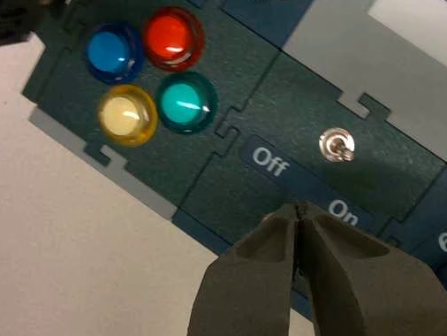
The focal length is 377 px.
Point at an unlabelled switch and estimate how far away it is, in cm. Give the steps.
Pixel: (336, 144)
Edges: (319, 144), (354, 144)
Size in the image = 354 − 319 = 35 px
Real size ≈ 1.8 cm
Distance from the camera = focal length × real size / size in the image = 377 × 1.8 / 35 = 19.4 cm
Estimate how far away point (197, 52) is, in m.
0.194
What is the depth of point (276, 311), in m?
0.070
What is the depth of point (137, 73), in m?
0.201
